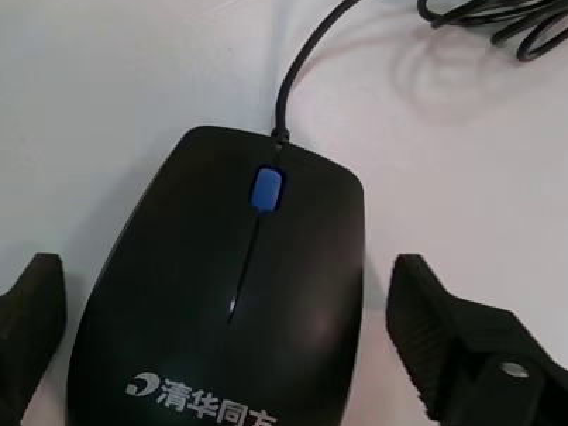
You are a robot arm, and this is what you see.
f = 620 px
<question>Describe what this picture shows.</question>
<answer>A black wired computer mouse with a blue scroll wheel lies on a white surface between two black gripper fingers.</answer>
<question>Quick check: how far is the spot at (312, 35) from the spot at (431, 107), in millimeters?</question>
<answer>46 mm</answer>
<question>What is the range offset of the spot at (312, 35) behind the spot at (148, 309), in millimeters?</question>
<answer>87 mm</answer>
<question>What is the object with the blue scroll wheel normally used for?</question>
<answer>It is used to move the pointer and click on things on a computer.</answer>
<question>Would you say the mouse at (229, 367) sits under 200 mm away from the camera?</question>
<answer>yes</answer>
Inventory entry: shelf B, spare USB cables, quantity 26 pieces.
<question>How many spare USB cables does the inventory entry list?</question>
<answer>26 pieces</answer>
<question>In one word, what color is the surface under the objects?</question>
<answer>White</answer>
